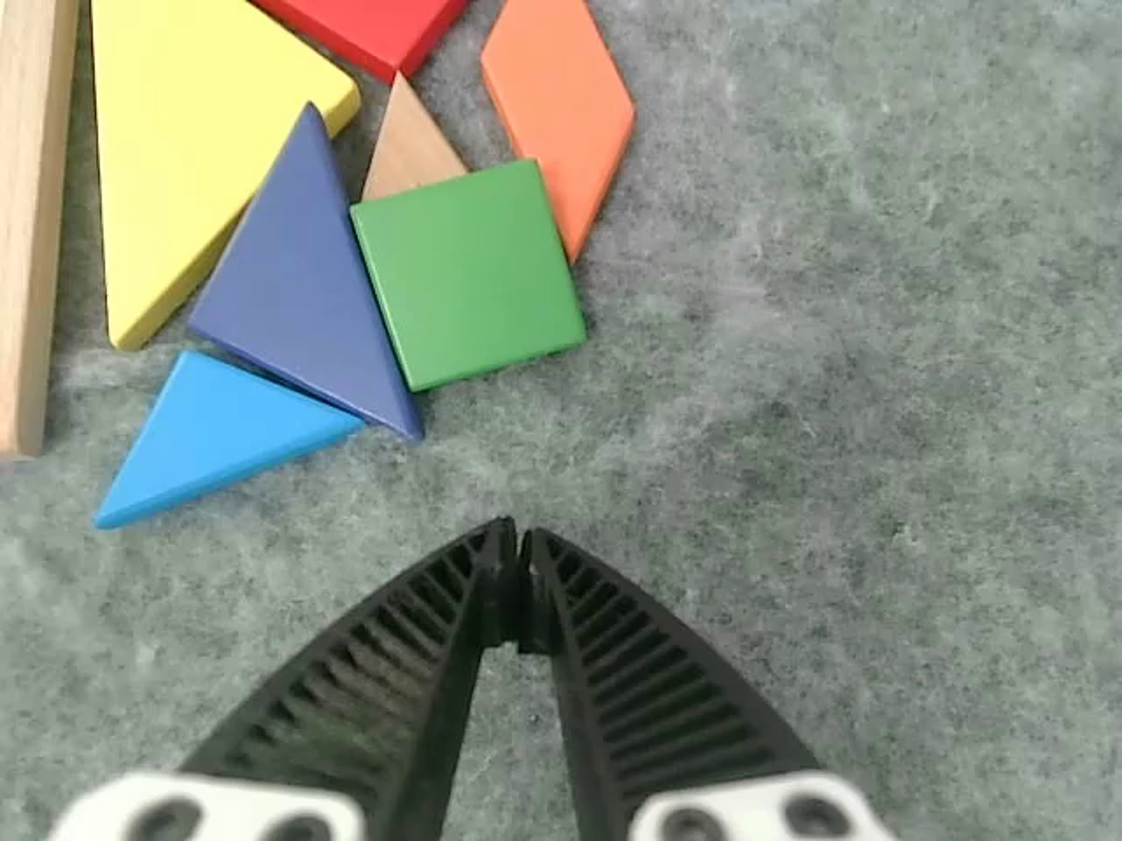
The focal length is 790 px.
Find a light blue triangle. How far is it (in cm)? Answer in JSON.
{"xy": [211, 431], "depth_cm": 13.8}
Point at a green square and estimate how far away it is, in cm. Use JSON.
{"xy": [467, 274], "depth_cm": 14.7}
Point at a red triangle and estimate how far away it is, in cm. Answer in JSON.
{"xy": [362, 27], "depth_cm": 16.3}
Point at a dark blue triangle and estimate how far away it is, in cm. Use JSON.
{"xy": [305, 281], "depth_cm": 14.6}
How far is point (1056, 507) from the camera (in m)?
0.15
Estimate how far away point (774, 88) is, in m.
0.17
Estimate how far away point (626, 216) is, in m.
0.16
